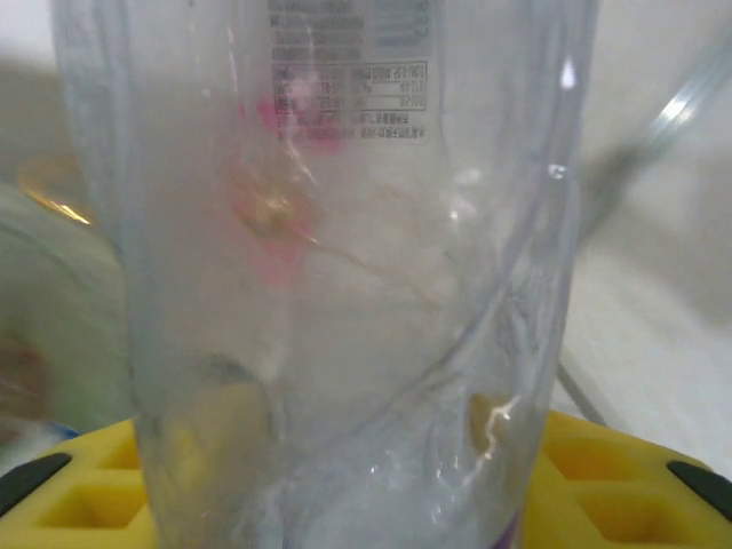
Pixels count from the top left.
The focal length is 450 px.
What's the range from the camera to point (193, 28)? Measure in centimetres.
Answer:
Roughly 21.6 centimetres from the viewpoint.
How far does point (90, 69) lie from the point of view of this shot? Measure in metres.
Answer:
0.214 metres or so.
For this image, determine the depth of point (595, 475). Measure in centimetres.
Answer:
Depth: 6.7 centimetres.
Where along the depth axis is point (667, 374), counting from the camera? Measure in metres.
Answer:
I'd say 0.664 metres.
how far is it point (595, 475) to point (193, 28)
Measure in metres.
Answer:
Straight line: 0.242 metres.
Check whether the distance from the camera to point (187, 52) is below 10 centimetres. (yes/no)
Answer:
No.
